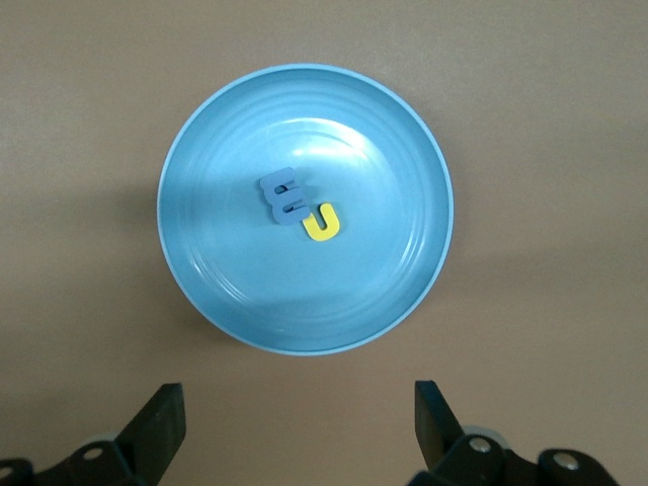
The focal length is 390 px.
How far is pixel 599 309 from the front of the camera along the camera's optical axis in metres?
0.313

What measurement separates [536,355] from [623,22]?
0.819 ft

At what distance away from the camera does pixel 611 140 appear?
280 millimetres

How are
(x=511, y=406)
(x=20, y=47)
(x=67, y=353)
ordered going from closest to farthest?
1. (x=20, y=47)
2. (x=67, y=353)
3. (x=511, y=406)

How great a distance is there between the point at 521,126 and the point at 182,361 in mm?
310

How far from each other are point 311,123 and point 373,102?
4.3 centimetres

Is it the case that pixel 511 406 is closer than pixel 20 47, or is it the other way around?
pixel 20 47

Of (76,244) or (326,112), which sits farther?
(76,244)

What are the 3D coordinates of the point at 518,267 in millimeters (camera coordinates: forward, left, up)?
(302, -149, -18)

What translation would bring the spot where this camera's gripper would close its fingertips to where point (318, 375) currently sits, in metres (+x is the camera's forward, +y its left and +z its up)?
(0.154, -0.005, -0.046)

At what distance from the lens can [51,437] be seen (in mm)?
323

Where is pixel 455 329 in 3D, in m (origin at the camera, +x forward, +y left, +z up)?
(0.313, -0.103, -0.068)

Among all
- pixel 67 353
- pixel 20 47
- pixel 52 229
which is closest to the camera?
pixel 20 47

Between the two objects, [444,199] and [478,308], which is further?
[478,308]

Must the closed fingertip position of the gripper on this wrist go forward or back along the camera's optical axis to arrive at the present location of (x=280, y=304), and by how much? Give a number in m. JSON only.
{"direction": "forward", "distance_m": 0.128}

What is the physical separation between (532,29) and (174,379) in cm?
36.6

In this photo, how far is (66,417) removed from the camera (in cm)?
31.8

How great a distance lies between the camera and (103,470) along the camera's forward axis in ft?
0.316

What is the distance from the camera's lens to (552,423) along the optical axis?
13.35 inches

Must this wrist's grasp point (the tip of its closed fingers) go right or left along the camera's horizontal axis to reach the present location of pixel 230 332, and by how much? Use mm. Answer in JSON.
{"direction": "left", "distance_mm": 57}

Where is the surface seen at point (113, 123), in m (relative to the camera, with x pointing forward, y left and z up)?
(0.264, 0.144, 0.083)

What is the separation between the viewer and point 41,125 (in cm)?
26.2

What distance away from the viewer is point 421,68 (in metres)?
0.263

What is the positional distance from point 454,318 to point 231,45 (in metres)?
0.256

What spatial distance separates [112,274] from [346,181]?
0.611ft

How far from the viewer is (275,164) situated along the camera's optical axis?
0.271 meters

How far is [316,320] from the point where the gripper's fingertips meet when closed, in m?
0.129
